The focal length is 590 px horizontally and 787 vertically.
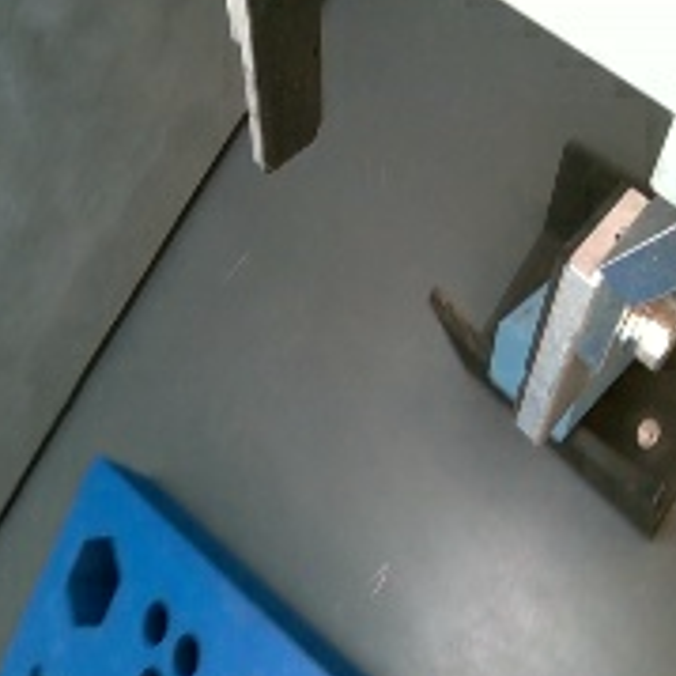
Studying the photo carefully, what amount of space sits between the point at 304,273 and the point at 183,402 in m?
0.11

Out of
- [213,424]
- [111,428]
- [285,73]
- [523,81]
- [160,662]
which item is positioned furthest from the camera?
[111,428]

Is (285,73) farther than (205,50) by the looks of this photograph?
No

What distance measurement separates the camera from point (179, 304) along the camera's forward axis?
0.46 m

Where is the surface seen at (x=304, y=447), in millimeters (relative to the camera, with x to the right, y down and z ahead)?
(-21, 53, 378)

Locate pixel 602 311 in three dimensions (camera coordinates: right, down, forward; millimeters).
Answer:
(46, -3, 102)

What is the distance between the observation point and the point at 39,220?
1.503 feet

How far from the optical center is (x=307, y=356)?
39.7cm

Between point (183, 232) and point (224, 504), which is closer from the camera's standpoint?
point (224, 504)

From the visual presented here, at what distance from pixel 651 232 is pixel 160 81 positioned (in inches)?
17.18

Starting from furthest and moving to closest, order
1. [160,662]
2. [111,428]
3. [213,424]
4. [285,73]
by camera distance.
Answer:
[111,428]
[213,424]
[160,662]
[285,73]

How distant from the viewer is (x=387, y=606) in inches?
12.84

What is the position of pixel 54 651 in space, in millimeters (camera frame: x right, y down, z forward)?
(-170, 141, 353)

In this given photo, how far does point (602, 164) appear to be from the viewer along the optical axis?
0.30 meters

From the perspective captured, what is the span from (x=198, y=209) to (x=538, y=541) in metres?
0.32

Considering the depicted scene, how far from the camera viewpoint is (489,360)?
0.28 m

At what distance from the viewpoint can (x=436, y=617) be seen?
313 mm

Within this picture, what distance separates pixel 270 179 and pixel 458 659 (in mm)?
292

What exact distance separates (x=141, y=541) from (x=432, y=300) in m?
0.20

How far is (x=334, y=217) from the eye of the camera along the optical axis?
1.381 feet

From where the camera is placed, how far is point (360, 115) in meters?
0.44

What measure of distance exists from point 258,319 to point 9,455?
0.22 m

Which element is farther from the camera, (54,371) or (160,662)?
(54,371)
